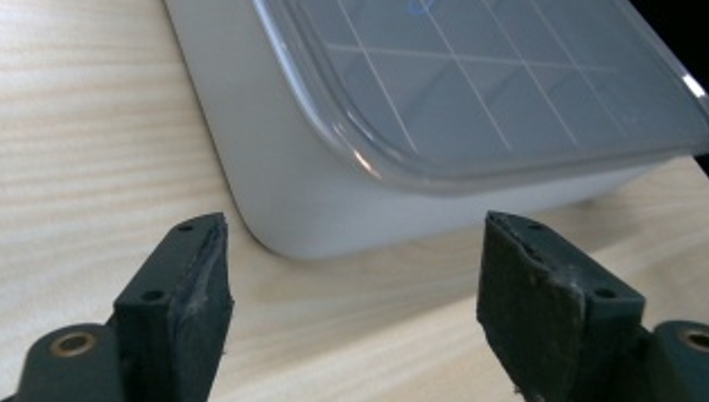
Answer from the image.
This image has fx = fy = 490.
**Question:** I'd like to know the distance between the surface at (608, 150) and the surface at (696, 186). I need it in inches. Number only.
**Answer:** 13.9

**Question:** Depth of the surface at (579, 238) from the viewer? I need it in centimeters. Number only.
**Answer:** 34.8

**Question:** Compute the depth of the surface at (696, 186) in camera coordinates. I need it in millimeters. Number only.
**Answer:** 512

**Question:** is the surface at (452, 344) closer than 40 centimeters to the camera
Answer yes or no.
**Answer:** Yes.

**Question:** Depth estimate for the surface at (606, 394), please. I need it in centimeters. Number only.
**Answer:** 7.4

